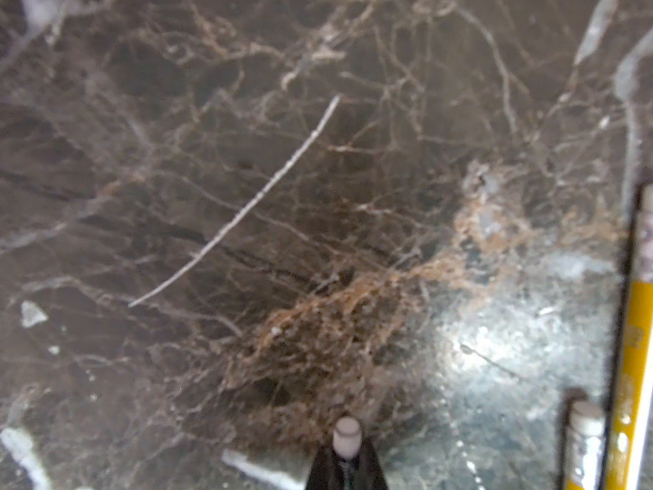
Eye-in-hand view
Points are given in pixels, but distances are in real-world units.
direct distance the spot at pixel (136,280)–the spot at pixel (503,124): 7.5 cm.
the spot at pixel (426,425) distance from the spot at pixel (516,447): 2.2 cm.
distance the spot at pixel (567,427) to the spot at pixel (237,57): 9.8 cm.
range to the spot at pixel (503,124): 6.3 cm.
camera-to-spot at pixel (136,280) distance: 7.4 cm.
